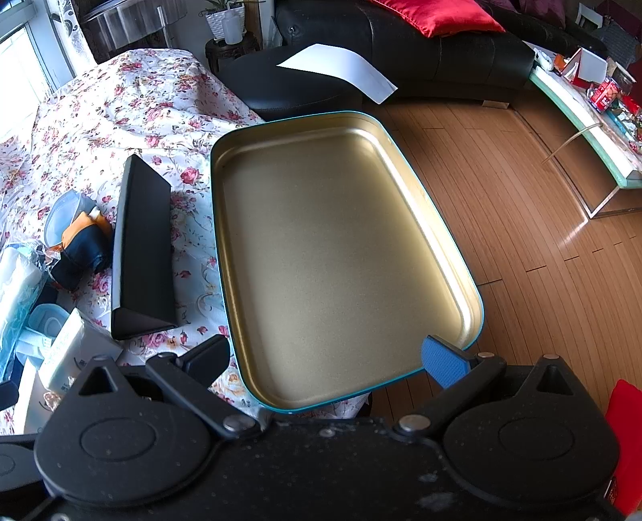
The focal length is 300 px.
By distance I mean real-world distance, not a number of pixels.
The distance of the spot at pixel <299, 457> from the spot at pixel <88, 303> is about 28.3 centimeters.
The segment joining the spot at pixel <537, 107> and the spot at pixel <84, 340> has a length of 166.4 centimeters.
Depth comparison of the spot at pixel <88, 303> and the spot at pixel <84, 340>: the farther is the spot at pixel <88, 303>.
